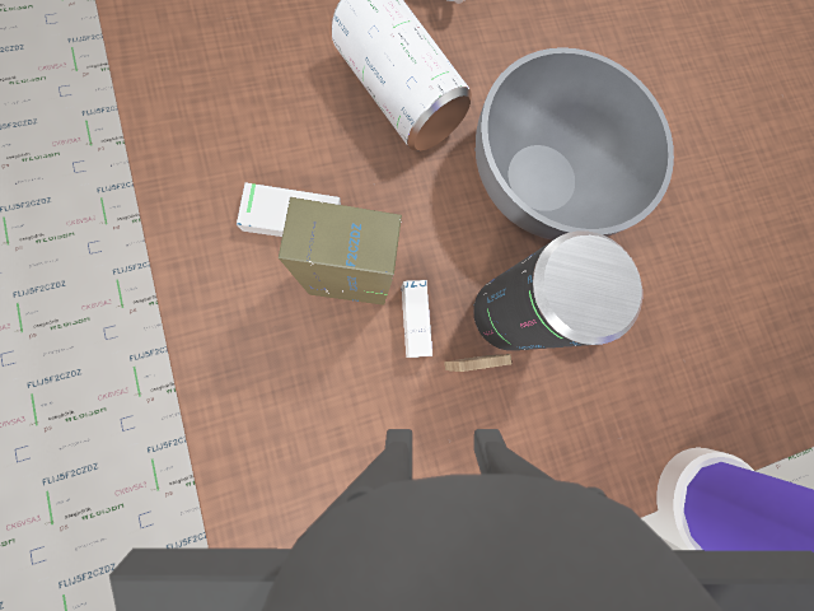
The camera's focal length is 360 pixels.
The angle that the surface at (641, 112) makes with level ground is 85 deg.
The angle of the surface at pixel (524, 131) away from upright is 58 deg.
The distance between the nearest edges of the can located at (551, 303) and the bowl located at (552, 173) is 2.4 centimeters.
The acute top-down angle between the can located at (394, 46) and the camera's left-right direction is 55 deg.
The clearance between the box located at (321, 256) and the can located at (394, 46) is 10.0 centimeters.
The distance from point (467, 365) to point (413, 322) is 5.6 centimeters.
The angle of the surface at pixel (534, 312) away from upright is 1 deg.
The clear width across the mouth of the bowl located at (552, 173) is 15.0 centimeters.
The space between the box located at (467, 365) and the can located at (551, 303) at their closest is 0.9 centimeters.
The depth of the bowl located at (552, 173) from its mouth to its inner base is 6.2 centimeters.
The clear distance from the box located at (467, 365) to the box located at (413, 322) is 1.5 centimeters.
